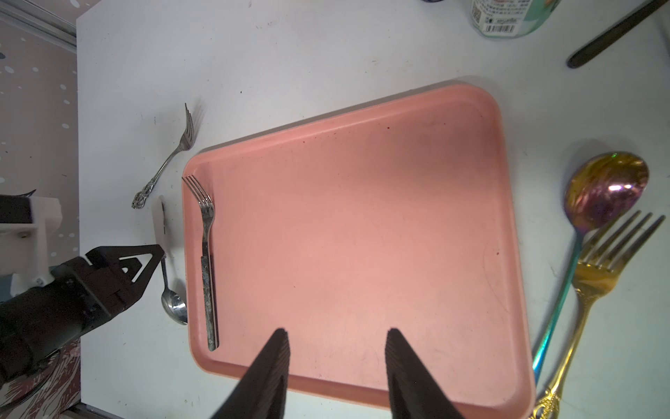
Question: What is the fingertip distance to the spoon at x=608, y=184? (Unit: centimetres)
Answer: About 21.2 centimetres

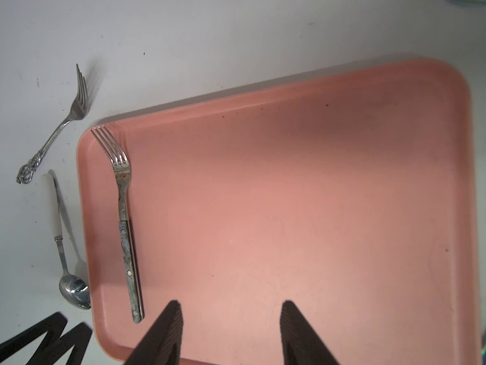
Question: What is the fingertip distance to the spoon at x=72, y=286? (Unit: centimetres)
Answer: About 30.5 centimetres

